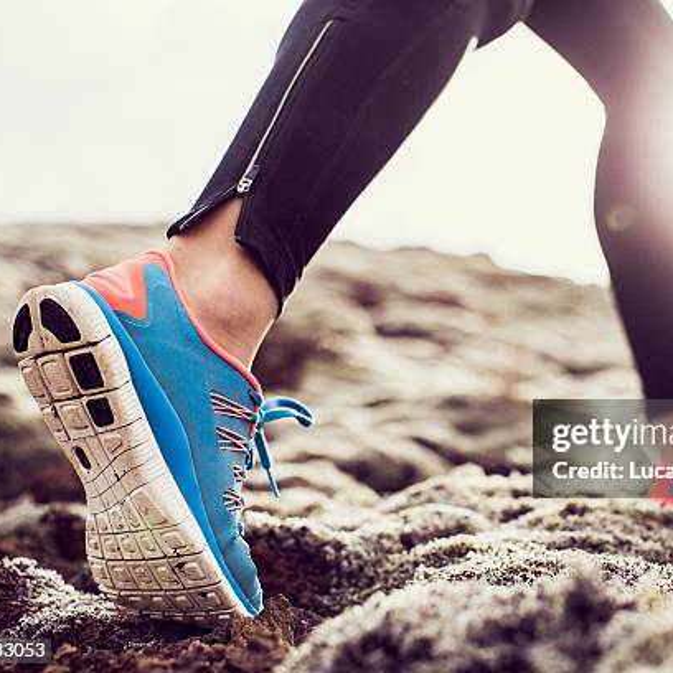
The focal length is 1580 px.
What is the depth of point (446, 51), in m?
1.17
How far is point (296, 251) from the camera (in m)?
1.13
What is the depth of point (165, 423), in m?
1.09
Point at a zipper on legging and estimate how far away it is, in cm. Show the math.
Position in the image: (277, 112)
Opposite edges: (238, 192), (329, 20)
Span in the image = √((329 − 238)² + (192 − 20)²) = 195 px
Physical span ≈ 13.7 cm
Depth = focal length × physical span ÷ span in the image = 1580 × 13.7 ÷ 195 = 111.0 cm
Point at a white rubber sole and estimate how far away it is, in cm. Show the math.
Position in the image: (116, 462)
Opposite edges: (37, 287), (188, 621)
Span in the image = √((188 − 37)² + (621 − 287)²) = 367 px
Physical span ≈ 24.8 cm
Depth = focal length × physical span ÷ span in the image = 1580 × 24.8 ÷ 367 = 106.8 cm
